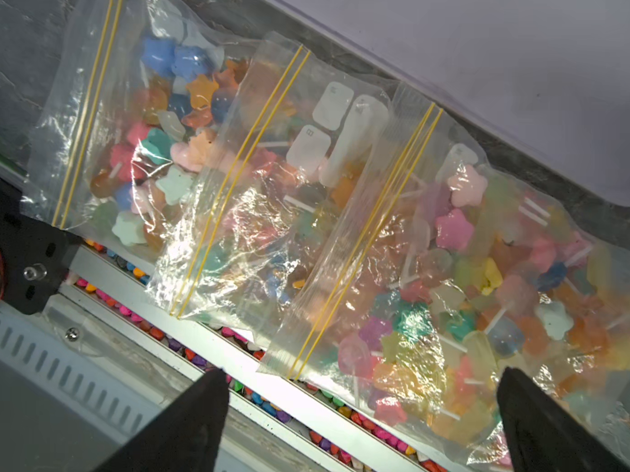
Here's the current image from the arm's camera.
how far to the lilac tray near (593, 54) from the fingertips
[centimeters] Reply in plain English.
The lilac tray near (593, 54) sits 23.7 centimeters from the gripper's fingertips.

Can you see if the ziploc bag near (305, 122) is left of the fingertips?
Yep

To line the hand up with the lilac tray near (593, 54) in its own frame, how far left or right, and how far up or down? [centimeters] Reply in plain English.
In the gripper's frame, pointing the fingers straight at the lilac tray near (593, 54) calls for a shift of 15.0 centimeters to the right and 8.8 centimeters up.

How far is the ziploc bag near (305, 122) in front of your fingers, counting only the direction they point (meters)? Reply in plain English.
Moving straight along its axis, the tool tip reaches the level of the ziploc bag near (305, 122) after 0.130 meters.

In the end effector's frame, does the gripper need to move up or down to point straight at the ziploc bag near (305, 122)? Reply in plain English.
For pointing at the ziploc bag near (305, 122), the required vertical shift in gripper coordinates is up.

